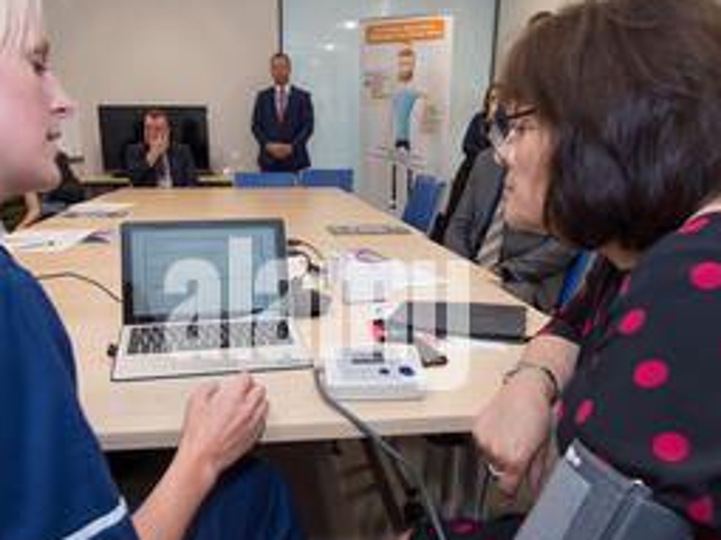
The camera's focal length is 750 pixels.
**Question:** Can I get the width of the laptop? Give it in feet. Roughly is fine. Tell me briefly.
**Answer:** The span of the laptop from edge to edge is 1ft.

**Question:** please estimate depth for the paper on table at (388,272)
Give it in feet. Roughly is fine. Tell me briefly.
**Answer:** Relative to the camera, the paper on table at (388,272) sits at a depth of 6ft.

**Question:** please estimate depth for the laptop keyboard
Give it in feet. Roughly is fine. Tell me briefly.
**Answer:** From the viewpoint of this photo, the laptop keyboard is 4ft away.

